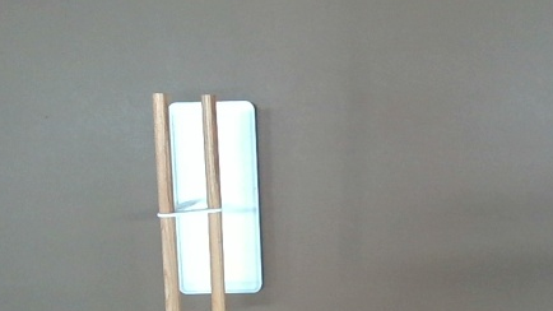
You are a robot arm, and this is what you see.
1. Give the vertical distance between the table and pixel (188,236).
2.6 cm
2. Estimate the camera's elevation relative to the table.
62.9 cm
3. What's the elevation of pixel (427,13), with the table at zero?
0.0 cm
